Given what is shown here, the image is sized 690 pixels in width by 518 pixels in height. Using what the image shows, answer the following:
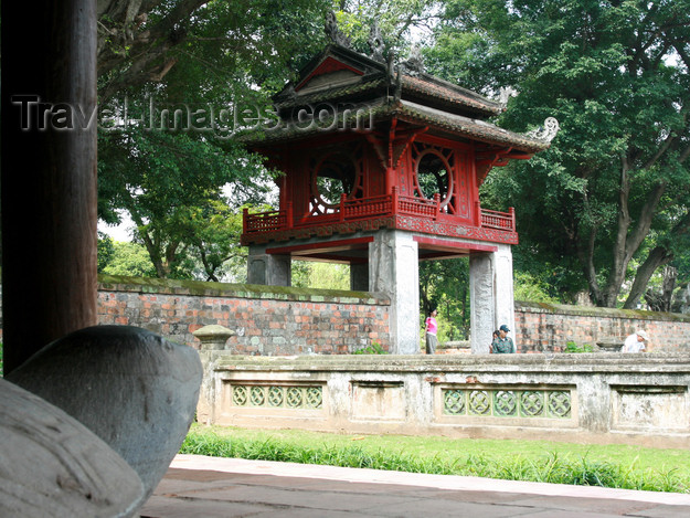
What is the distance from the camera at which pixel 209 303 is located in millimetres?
15007

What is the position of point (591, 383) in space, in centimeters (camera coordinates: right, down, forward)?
(226, 115, 781)

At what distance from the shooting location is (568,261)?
3021cm

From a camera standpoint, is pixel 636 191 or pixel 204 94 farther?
pixel 636 191

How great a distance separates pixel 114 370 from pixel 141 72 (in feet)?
40.3

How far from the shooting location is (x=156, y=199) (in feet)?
57.1

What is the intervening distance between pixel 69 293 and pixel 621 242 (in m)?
28.1

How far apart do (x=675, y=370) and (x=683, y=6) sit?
23.3 metres

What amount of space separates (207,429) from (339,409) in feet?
5.52

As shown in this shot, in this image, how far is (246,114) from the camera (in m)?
15.6

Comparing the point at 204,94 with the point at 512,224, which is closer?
the point at 204,94

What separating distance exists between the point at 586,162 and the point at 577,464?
75.9ft

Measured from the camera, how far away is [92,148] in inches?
103

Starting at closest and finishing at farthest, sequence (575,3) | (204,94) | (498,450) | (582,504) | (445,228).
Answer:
(582,504) < (498,450) < (204,94) < (445,228) < (575,3)

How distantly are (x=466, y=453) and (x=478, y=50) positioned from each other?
24277 mm

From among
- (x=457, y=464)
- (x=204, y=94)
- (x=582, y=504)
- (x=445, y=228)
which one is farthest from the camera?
(x=445, y=228)

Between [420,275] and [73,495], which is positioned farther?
[420,275]

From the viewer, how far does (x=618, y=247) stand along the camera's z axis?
28.8 meters

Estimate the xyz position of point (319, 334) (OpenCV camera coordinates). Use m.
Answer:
(-0.51, 1.50, 16.90)

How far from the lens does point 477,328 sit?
22.0 meters

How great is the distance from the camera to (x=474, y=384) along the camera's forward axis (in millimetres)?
8487

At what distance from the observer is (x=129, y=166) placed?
605 inches

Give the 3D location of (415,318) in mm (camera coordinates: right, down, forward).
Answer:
(1608, 1357, 19274)
